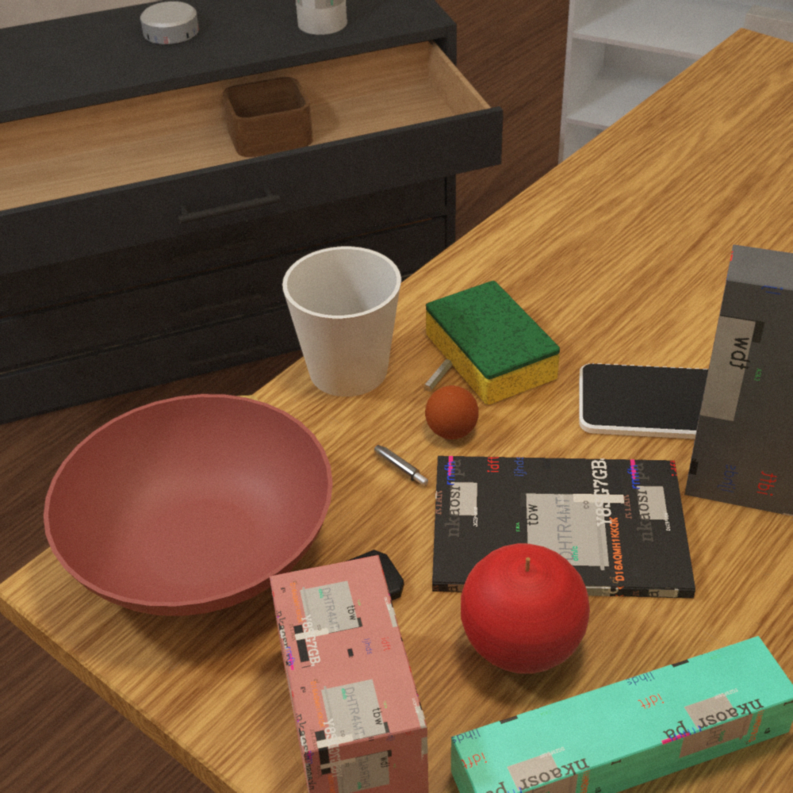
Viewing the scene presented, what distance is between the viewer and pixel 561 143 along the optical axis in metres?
2.122

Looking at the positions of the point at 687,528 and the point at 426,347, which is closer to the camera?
the point at 687,528

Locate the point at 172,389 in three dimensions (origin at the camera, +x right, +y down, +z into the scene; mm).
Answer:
(-391, -12, 2078)

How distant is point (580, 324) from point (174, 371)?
1.207m

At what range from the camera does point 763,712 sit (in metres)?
0.671

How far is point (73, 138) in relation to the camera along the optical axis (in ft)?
5.822

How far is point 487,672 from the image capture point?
0.736 meters

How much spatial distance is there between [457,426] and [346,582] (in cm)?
20.2

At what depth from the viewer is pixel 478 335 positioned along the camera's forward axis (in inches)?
36.45

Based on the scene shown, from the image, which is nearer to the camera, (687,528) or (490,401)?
(687,528)

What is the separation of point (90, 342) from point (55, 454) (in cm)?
19.5

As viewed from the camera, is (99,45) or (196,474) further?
(99,45)

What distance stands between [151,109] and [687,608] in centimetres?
129.3

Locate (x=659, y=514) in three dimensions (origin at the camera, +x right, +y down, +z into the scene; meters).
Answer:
(0.180, 0.081, 0.816)

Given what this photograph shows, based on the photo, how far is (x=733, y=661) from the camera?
2.268ft

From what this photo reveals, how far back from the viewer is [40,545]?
5.977 ft

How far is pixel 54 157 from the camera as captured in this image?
5.851 feet
